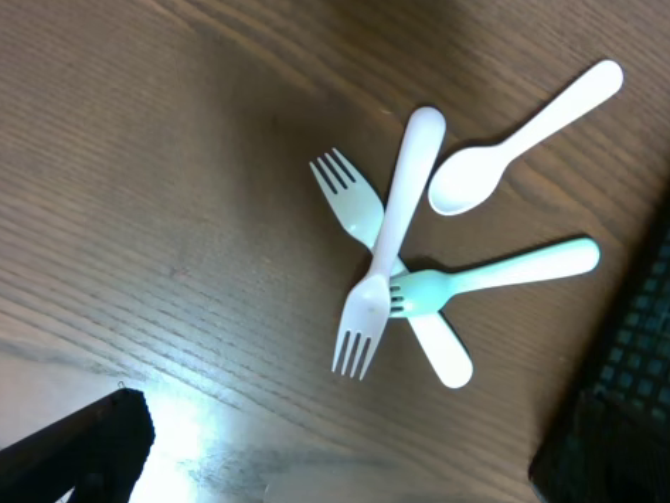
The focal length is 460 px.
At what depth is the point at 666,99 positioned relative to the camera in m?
0.300

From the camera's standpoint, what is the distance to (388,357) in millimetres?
274

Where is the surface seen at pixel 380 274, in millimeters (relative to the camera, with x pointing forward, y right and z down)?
(260, 26, 13)

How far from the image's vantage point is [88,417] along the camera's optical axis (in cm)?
7.9

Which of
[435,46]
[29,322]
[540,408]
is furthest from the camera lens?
[540,408]

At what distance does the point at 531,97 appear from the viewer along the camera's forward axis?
283mm

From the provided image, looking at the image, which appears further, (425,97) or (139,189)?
(425,97)

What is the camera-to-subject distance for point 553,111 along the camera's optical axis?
0.924ft

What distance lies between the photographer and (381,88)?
267 mm

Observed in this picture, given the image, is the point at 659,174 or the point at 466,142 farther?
the point at 659,174

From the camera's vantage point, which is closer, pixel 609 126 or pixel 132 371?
pixel 132 371

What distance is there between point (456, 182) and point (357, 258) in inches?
2.93

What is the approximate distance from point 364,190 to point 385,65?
76mm

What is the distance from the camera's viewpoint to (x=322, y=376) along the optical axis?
268mm

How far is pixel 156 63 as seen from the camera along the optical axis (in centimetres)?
24.7

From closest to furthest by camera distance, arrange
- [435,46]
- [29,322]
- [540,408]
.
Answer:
[29,322] < [435,46] < [540,408]

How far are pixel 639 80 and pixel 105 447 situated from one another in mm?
357

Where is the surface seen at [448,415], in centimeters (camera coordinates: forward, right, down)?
(28.2, 7.1, 10.2)

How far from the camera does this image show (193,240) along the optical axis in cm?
25.3

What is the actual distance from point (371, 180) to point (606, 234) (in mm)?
164

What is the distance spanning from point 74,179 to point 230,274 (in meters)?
0.093

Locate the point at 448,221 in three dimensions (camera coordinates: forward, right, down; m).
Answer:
(0.277, 0.069, -0.018)

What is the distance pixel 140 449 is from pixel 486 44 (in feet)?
0.919
